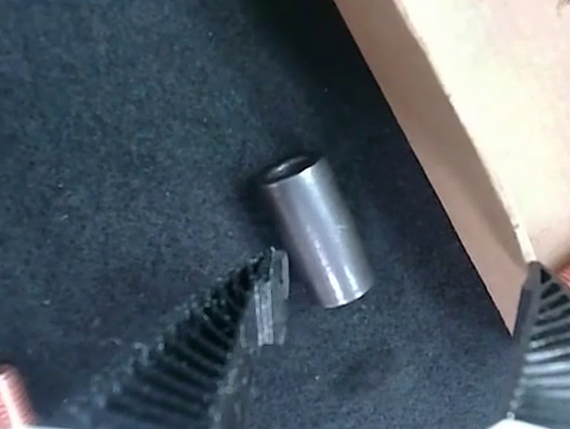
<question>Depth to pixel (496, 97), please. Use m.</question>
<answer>Depth: 0.164 meters.</answer>
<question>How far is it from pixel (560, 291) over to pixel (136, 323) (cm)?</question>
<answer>About 10.1 centimeters.</answer>
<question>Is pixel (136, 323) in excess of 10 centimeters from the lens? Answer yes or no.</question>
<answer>Yes.</answer>
